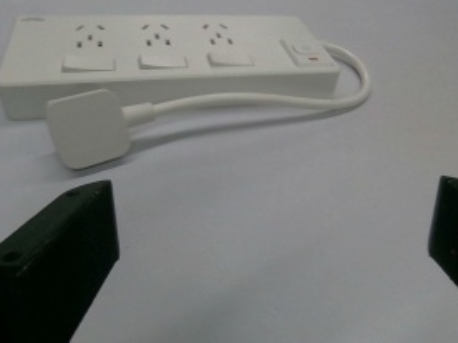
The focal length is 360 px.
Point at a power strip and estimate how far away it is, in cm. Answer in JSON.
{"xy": [161, 58], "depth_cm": 22.6}
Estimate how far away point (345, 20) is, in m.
0.369
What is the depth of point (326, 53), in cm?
25.8
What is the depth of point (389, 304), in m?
0.157
